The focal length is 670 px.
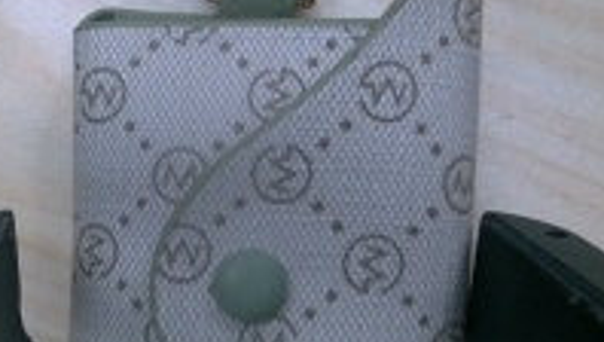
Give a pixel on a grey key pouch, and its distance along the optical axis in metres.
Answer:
(269, 303), 0.092 metres

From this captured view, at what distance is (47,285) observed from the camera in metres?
0.118

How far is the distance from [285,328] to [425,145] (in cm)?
3.2

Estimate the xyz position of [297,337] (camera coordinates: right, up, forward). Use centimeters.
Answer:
(-0.1, -2.3, 9.3)

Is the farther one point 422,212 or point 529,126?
point 529,126

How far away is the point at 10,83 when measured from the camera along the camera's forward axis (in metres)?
0.118

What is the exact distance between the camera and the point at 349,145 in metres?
0.095

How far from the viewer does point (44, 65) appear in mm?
119

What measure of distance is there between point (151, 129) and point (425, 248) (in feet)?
0.141

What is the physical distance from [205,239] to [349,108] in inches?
1.05

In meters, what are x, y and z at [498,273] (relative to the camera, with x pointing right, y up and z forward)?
(0.025, -0.014, 0.092)

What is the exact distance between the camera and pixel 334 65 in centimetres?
9.9

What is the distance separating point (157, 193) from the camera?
3.82 inches

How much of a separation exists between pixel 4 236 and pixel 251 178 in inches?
1.40

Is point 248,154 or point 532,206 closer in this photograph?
point 248,154

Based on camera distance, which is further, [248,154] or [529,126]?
[529,126]

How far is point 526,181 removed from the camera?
12.2 cm

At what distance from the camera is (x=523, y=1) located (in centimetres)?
12.2
